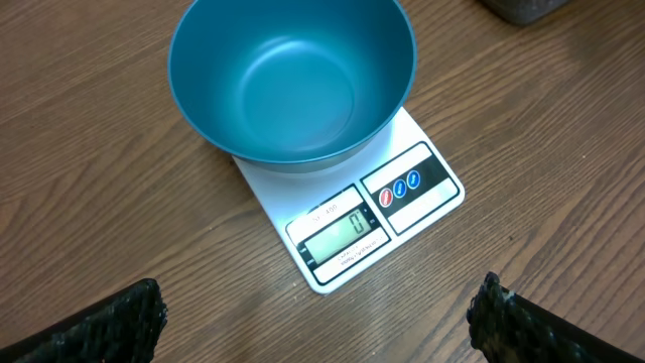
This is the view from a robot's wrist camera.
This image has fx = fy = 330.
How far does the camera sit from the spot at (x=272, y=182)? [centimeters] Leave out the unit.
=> 27.3
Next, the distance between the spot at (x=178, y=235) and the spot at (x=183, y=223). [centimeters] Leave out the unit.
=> 1.1
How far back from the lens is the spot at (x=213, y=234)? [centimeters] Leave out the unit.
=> 28.1
